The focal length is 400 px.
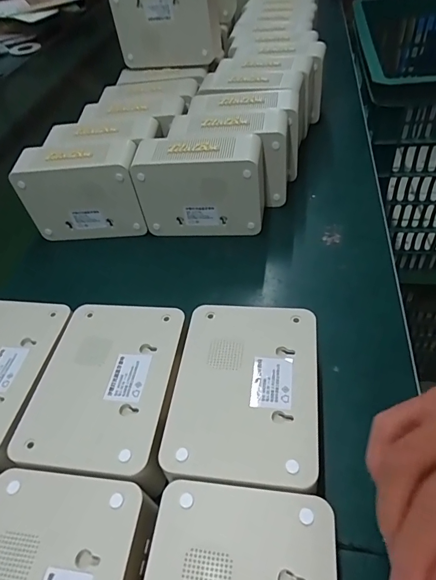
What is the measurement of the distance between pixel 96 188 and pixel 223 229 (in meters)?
0.153

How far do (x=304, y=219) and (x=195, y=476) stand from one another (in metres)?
0.330

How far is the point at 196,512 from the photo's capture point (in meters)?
0.239

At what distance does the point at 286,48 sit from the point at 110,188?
13.91 inches

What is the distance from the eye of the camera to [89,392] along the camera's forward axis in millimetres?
301

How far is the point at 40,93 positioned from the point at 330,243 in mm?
945

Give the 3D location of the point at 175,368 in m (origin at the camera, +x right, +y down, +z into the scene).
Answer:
(-0.033, 0.061, 0.310)

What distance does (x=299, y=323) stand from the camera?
32.3cm

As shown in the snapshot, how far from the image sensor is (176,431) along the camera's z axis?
0.896ft

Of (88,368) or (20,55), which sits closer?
(88,368)

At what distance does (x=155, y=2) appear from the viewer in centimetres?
52.6

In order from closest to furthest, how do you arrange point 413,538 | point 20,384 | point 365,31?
point 413,538 → point 20,384 → point 365,31

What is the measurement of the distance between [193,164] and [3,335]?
242mm

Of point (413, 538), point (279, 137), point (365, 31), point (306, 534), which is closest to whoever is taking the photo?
point (413, 538)

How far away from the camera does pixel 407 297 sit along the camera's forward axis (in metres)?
0.879

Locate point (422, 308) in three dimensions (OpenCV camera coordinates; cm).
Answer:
(45.9, 4.1, 89.6)

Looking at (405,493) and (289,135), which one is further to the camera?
(289,135)

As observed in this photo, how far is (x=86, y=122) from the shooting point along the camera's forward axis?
19.19 inches

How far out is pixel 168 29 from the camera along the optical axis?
0.550 m

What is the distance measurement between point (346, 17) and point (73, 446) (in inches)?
49.47

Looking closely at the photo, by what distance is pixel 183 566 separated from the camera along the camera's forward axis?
222mm

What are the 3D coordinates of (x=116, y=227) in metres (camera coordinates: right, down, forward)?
(-0.125, -0.077, 0.492)

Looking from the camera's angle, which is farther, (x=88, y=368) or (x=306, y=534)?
(x=88, y=368)
